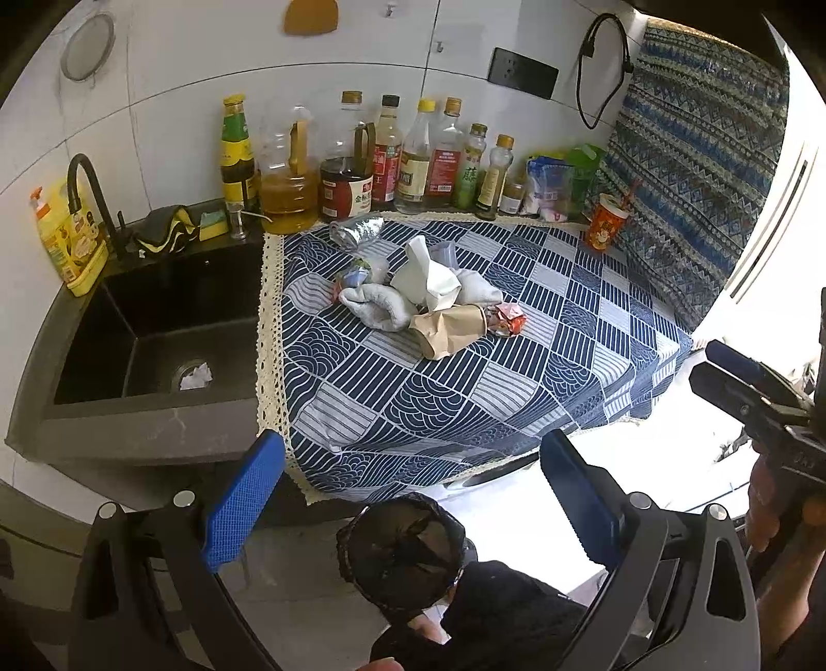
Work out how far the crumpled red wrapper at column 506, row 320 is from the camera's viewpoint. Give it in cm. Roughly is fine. That's 42cm.
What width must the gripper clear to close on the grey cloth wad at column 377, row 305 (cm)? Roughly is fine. Around 8cm, I'd say.
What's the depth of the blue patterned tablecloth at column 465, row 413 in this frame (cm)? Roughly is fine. Its depth is about 36cm.
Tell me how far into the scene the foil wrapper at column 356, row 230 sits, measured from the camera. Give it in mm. I'd say 479mm.
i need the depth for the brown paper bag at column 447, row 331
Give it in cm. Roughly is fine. It's 39cm away.
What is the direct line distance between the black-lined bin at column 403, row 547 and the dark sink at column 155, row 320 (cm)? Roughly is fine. My estimate is 75cm.
